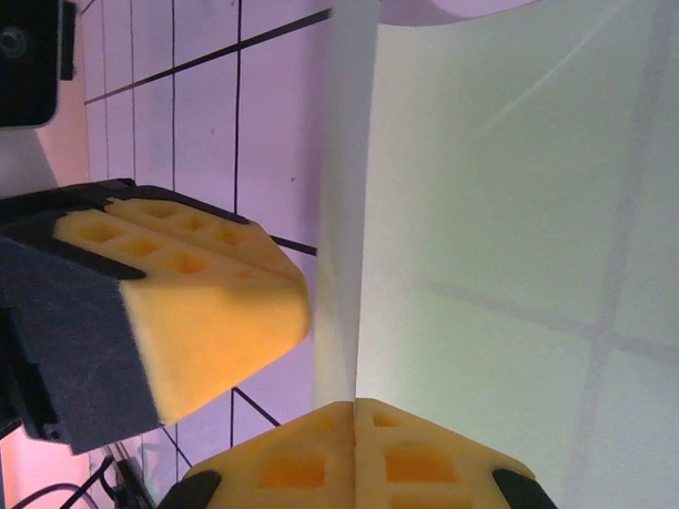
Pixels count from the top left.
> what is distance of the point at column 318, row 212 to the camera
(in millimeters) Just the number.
196
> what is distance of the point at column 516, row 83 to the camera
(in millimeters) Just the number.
122
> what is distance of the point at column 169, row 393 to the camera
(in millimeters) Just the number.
94
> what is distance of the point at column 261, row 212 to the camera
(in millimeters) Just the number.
234
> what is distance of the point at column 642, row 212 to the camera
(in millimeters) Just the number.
101
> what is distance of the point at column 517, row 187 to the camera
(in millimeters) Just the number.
124
